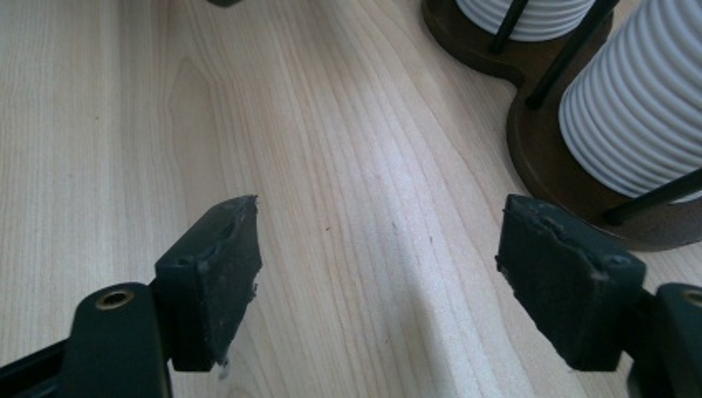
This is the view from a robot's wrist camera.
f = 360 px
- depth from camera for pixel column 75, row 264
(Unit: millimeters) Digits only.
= 158
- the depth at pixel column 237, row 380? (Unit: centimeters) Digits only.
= 14.0
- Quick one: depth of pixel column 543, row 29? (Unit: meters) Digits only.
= 0.185
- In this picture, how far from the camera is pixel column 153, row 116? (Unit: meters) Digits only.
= 0.190
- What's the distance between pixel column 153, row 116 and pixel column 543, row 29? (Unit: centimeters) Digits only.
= 21.0
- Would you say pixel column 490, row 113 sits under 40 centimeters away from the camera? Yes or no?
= yes
